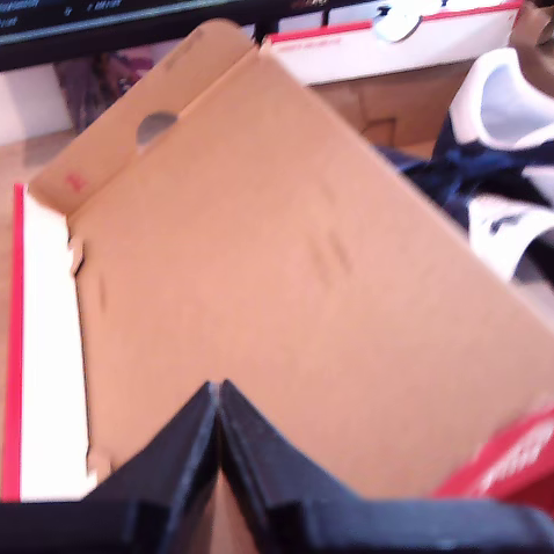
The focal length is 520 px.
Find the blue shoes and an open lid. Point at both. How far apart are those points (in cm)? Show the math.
Blue shoes: pixel (504, 172), depth ~ 28.3 cm
Open lid: pixel (284, 263), depth ~ 25.5 cm
Gap across the image ~ 13.2 cm
Depth gap = 28.3 - 25.5 = 2.8 cm
Straight-line distance = sqrt(gap across the image**2 + depth gap**2) = sqrt(13.2**2 + 2.8**2) = 13.5 cm
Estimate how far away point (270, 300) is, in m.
0.248
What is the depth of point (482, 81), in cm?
35.4
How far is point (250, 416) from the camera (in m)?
0.109
